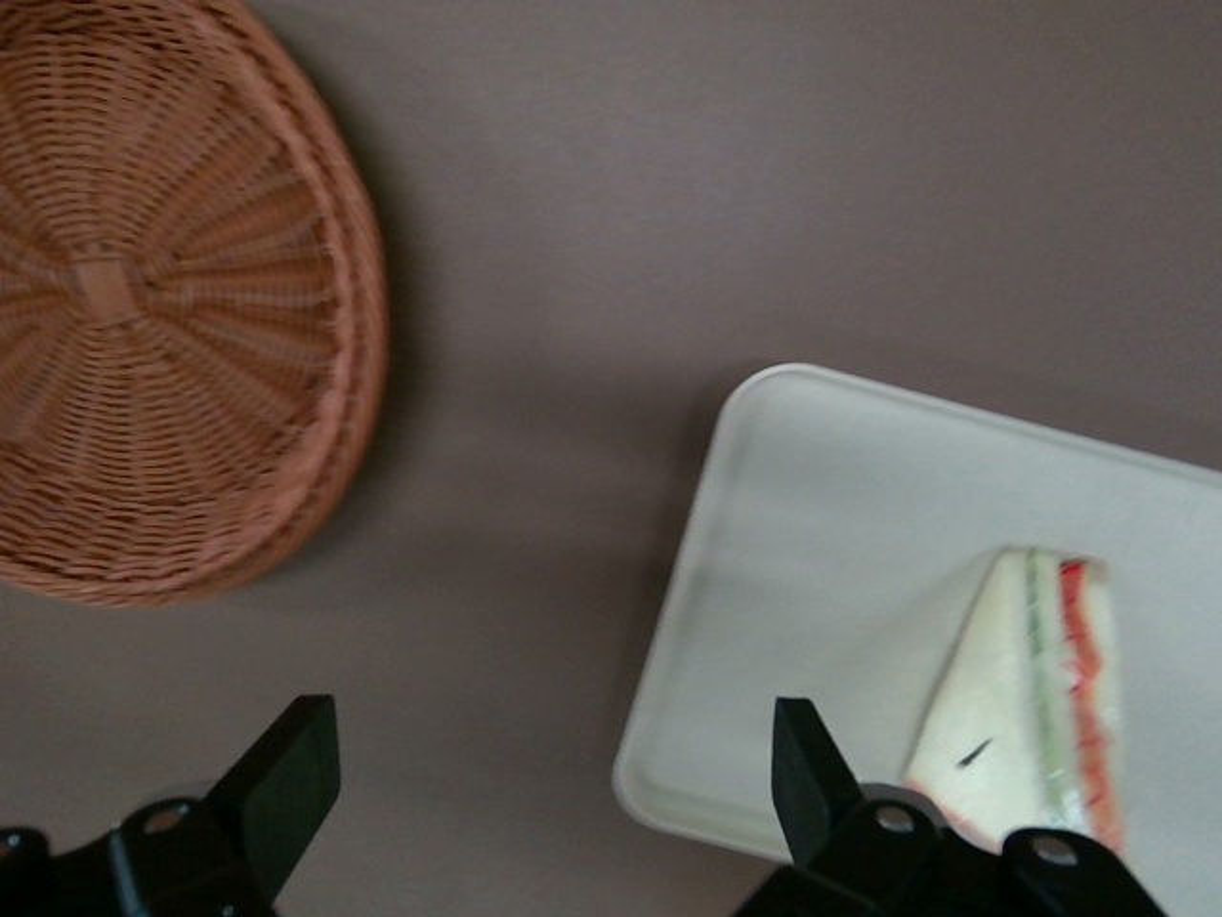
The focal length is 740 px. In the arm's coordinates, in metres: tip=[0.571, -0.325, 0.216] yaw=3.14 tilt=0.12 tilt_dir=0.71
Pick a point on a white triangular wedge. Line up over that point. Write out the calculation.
White triangular wedge: at (993, 696)
Where the gripper would land: (626, 472)
Gap right in the image ~ 0.180 m
Gap up in the image ~ -0.108 m
Image right, in the arm's axes = (cos(yaw), sin(yaw)) = (cos(3.14), sin(3.14)) = (-1.000, 0.002)
Image up, in the arm's axes = (-sin(yaw), cos(yaw)) = (-0.002, -1.000)
Move = gap right * image right + gap up * image up = 0.180 * (-1.000, 0.002) + (-0.108) * (-0.002, -1.000) = (-0.180, 0.108) m
New position = tip + move = (0.571, -0.325) + (-0.180, 0.108) = (0.391, -0.217) m
Distance to move = sqrt((-0.180)**2 + 0.108**2) = 0.210 m
Lined up to begin with (within 0.02 m)? 0.210 >= 0.02, so no
